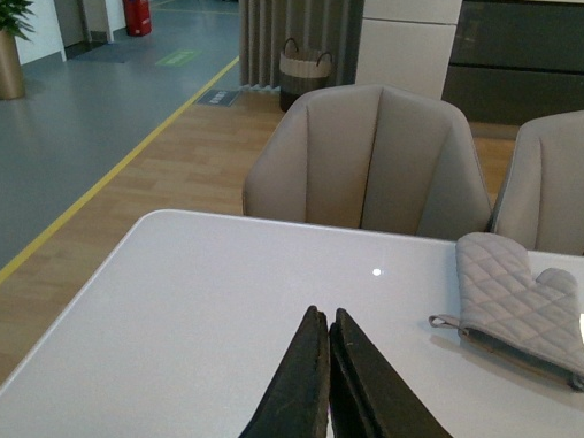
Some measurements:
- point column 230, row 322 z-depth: 585 millimetres.
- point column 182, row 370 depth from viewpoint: 513 millimetres.
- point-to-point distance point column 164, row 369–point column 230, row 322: 104 millimetres.
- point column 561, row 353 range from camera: 506 millimetres.
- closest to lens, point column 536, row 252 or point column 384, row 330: Point column 384, row 330.
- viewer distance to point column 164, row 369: 514 millimetres.
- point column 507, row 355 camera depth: 535 millimetres.
